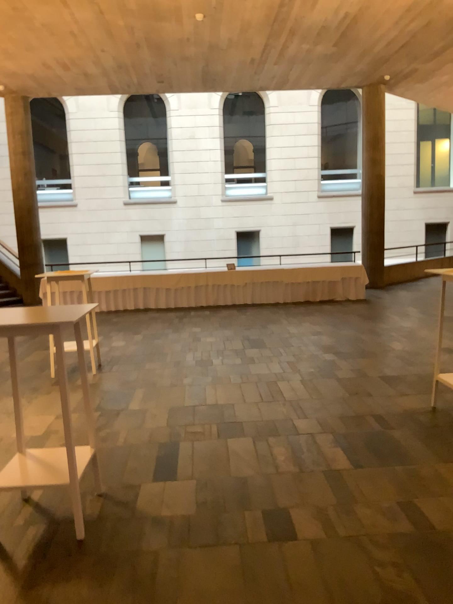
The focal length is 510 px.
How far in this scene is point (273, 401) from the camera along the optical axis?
455 cm

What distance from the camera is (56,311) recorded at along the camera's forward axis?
2734 millimetres

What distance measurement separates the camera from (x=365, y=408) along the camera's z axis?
4.25 meters

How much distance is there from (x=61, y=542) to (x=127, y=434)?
1.39 meters

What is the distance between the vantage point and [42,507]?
2.92 meters

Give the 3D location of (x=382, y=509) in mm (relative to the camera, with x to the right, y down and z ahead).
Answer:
(860, 1175, 2773)

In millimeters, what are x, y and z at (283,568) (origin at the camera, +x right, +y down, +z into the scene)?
(268, 1269, 2348)

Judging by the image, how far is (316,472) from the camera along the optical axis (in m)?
3.24

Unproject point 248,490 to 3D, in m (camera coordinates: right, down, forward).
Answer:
(0.13, 1.18, 3.06)

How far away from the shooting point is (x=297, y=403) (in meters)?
4.46

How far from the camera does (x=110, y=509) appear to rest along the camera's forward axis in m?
2.91

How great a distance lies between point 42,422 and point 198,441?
4.60ft

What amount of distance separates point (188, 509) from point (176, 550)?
0.36 meters

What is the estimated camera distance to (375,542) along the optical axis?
8.19ft

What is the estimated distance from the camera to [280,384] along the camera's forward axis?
495 cm

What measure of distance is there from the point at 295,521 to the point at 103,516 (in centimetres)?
107
